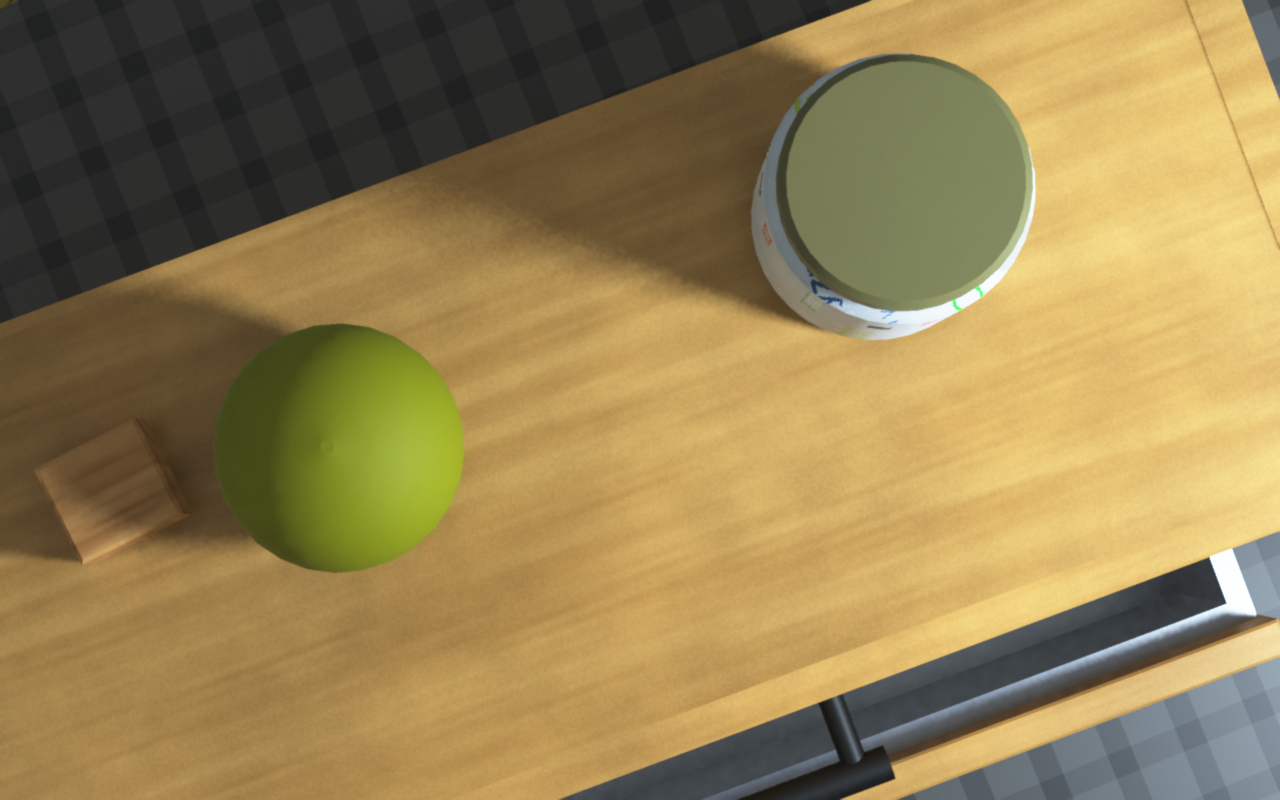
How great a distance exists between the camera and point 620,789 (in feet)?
3.839

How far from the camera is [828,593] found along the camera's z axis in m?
0.872

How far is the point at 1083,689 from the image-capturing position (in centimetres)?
104.4

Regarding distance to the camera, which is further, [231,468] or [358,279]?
[358,279]

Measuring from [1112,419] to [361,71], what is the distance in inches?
16.56

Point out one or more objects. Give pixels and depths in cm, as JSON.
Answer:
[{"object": "jar", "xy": [892, 196], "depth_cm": 76.1}, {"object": "ball", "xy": [338, 448], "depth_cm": 80.6}]

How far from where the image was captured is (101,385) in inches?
34.38

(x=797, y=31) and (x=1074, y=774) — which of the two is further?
(x=1074, y=774)

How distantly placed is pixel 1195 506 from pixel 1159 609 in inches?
10.37

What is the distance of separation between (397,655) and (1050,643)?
0.357 metres

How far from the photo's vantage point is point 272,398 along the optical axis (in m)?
0.813

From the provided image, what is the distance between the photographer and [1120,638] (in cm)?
108.1

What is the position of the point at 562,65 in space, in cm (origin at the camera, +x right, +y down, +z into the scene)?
(-3.0, -12.7, 119.5)

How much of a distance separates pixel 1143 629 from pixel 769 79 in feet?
0.985

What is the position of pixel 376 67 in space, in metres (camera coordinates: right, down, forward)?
(-0.100, -0.127, 1.195)

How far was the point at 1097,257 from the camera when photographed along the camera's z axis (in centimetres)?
87.4

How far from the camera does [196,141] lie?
1.194m

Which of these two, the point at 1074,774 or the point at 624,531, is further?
the point at 1074,774
